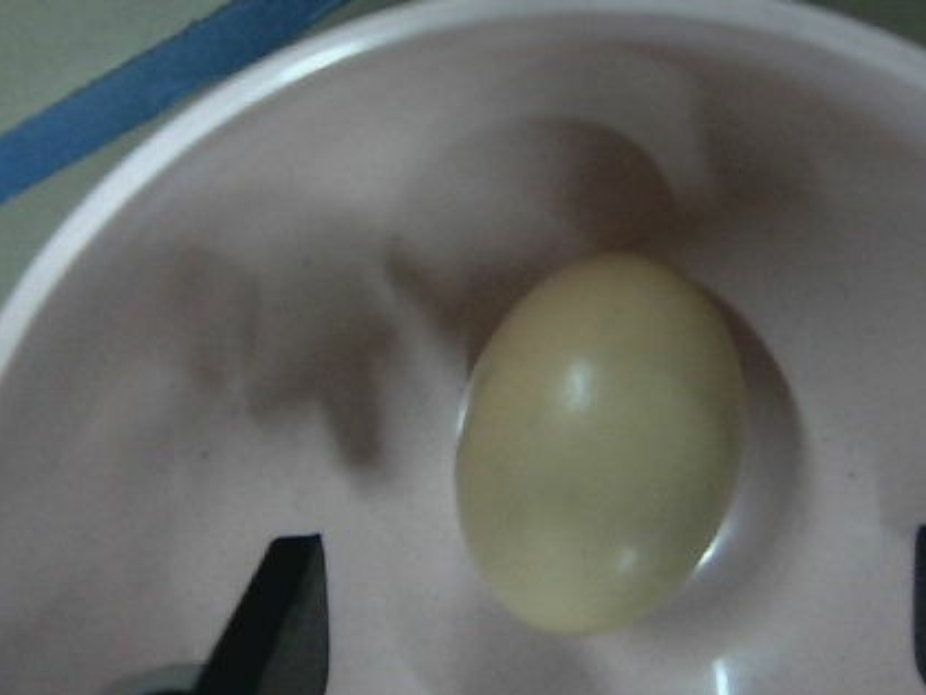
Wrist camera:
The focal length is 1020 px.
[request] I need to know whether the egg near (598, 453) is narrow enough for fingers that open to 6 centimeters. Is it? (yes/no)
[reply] yes
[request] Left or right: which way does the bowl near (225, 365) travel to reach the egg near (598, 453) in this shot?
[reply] right
